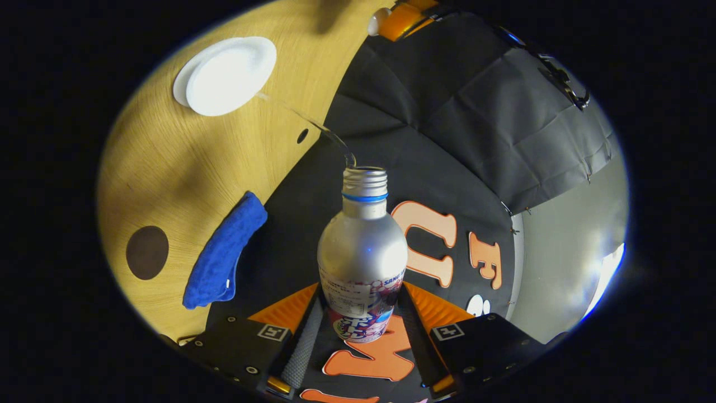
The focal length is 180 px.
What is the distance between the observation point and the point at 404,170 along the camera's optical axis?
653 mm

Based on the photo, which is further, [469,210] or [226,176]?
[469,210]

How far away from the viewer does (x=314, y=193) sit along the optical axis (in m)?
0.518

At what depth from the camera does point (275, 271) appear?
394mm

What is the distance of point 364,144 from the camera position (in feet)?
2.087

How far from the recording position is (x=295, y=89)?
0.275m

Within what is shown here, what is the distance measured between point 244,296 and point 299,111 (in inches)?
21.77

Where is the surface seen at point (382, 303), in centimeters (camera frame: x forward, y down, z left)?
(9.8, 6.9, -1.5)

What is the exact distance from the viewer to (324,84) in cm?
37.2

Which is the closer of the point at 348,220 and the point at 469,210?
the point at 348,220

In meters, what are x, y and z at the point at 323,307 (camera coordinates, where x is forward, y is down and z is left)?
(0.118, 0.090, 0.029)

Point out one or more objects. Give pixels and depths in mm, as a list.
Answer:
- bottle (362, 254): 86 mm

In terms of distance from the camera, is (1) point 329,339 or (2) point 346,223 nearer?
(2) point 346,223

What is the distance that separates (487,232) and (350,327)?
0.945 metres

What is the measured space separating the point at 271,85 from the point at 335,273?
12.60 inches

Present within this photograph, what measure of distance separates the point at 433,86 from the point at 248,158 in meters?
0.743

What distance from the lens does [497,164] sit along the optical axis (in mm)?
736

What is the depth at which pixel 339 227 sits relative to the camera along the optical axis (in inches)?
3.75
